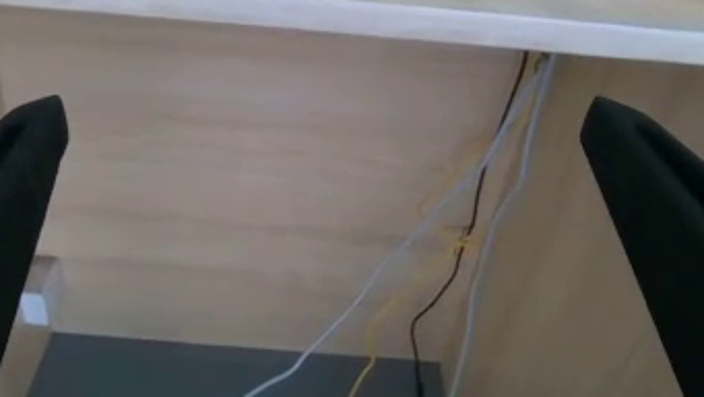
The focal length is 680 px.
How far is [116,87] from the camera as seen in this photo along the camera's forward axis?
891mm

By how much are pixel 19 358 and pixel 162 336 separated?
0.260 m

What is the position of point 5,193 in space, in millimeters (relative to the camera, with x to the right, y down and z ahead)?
(-52, -1, 96)

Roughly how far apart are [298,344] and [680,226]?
1218 mm

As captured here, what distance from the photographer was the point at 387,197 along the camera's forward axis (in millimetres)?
1043

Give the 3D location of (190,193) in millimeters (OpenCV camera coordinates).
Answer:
(-251, -7, 1028)

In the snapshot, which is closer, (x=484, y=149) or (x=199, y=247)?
(x=484, y=149)

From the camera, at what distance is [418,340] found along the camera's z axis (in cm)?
125.3

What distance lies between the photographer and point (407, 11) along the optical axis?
1.166ft

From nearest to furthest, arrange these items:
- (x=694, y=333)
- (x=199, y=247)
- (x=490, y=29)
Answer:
(x=694, y=333)
(x=490, y=29)
(x=199, y=247)

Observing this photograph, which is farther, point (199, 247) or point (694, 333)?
point (199, 247)

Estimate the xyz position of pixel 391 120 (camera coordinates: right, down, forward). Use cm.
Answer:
(5.2, -10.7, 94.8)

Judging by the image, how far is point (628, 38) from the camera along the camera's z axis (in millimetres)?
375

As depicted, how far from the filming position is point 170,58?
2.842ft

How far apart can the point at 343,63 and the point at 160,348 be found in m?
0.661

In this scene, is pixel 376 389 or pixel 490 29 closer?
pixel 490 29

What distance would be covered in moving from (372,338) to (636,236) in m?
1.169

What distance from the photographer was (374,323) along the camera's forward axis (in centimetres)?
123.4

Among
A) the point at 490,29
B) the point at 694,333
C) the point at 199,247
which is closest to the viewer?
the point at 694,333

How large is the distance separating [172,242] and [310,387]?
361mm

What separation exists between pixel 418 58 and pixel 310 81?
5.68 inches

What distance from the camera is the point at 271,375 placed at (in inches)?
48.19

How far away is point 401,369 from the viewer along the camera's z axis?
126.3 centimetres
